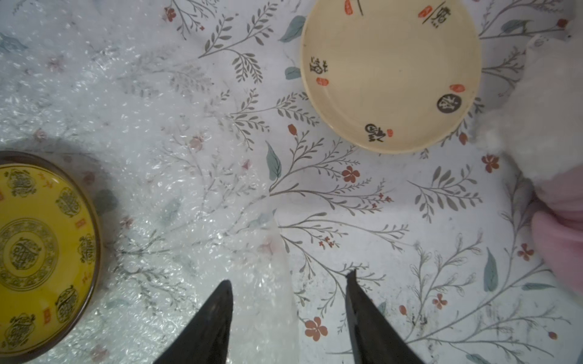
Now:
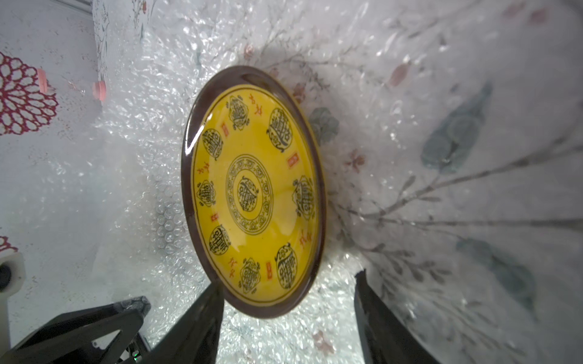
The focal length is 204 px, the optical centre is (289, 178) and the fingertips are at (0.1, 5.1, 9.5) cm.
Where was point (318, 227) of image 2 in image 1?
[95, 266]
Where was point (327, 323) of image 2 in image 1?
[104, 335]
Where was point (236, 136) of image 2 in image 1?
[16, 201]
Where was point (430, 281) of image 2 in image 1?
[163, 279]
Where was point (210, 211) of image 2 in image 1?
out of view
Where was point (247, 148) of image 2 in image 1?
[30, 212]
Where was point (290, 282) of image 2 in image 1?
[69, 315]
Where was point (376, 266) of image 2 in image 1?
[137, 281]
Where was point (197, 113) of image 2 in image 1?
out of view
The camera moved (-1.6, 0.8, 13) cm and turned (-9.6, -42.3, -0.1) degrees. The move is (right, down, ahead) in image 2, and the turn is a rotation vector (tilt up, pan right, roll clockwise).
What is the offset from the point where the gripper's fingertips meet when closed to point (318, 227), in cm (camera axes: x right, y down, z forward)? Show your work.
In image 1: (95, 266)
Lens distortion: small
With the camera's turn undone = (95, 266) rotated by (9.6, 42.3, 0.1) degrees = (288, 209)
Parallax in x = 288 - 318 = -30 px
Pixels from centre = 288 - 289 = -1 px
Depth = (focal length * move right - pixels from centre * move ahead) / parallax = (204 * (-1.6) - (-1) * 13) / (-30) = (-326.4 - (-13)) / (-30) = -313.4 / (-30) = 10.4 cm
Right of the camera ≈ 1.5 cm
Down from the camera ≈ 2.3 cm
Offset = (right, down, depth) - fingertips = (1.5, 2.3, 10.4) - (0.1, 5.1, 9.5) = (1.4, -2.8, 0.9) cm
Between the fingers? no
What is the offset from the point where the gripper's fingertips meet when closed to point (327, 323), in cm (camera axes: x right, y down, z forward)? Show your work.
In image 1: (104, 335)
Lens distortion: small
With the camera's turn undone = (104, 335) rotated by (9.6, 42.3, 0.1) degrees = (295, 256)
Parallax in y = 256 - 323 = -67 px
Pixels from centre = 256 - 178 = 78 px
Depth = (focal length * move down - pixels from centre * move ahead) / parallax = (204 * 0.8 - 78 * 13) / (-67) = (163.2 - 1014) / (-67) = -850.8 / (-67) = 12.7 cm
Right of the camera ≈ 2.4 cm
Down from the camera ≈ 8.5 cm
Offset = (right, down, depth) - fingertips = (2.4, 8.5, 12.7) - (0.1, 5.1, 9.5) = (2.3, 3.4, 3.2) cm
Between the fingers? no
